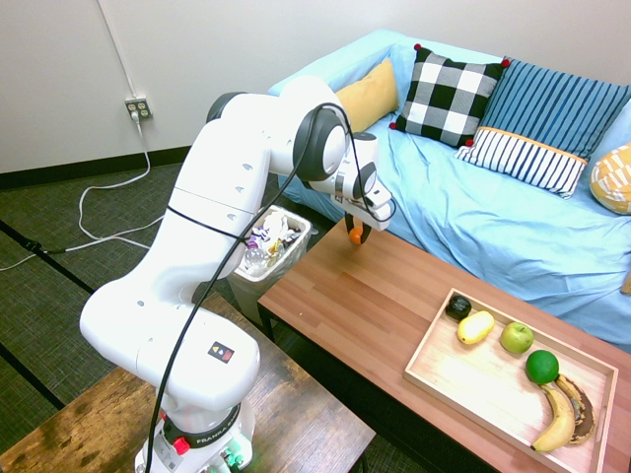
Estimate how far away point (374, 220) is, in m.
1.079
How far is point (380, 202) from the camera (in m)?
1.031
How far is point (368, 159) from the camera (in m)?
0.956
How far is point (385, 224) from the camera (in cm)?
107.5
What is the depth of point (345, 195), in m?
0.959
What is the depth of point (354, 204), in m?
1.116
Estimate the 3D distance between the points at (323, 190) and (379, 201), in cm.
15.8
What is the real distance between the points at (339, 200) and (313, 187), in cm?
19.5
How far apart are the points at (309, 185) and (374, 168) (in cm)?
16.6
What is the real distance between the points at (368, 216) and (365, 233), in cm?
7.7
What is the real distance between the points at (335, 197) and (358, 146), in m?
0.242
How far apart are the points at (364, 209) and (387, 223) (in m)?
0.076
